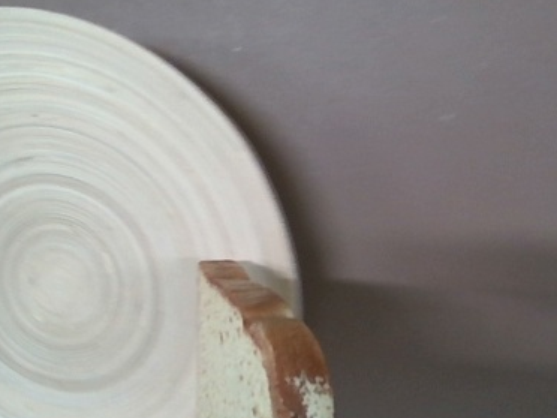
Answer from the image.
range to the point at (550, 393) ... 29.4 cm
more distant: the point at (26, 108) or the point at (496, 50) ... the point at (26, 108)
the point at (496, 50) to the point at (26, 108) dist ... 24.8 cm
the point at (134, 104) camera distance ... 30.3 cm
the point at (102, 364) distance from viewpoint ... 34.7 cm
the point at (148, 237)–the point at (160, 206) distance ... 2.1 cm
